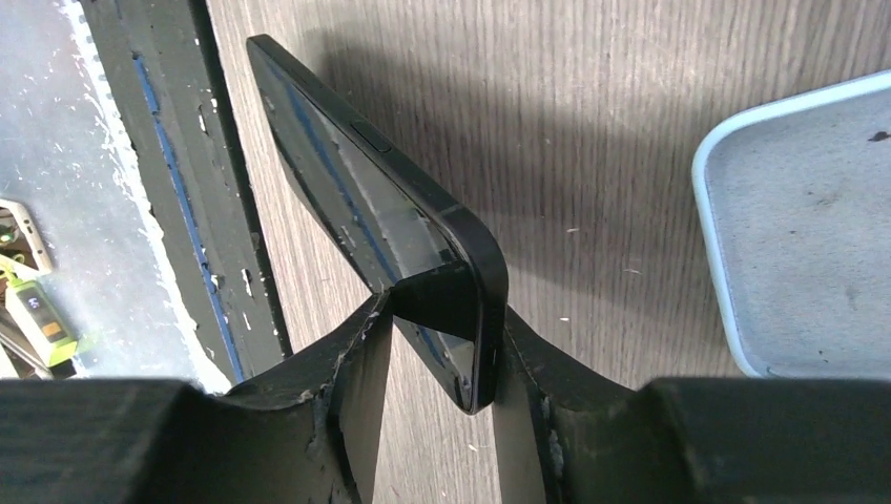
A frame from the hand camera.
To be in line with the black phone at pixel (416, 244), the fingertips should slide 0.5 centimetres left.
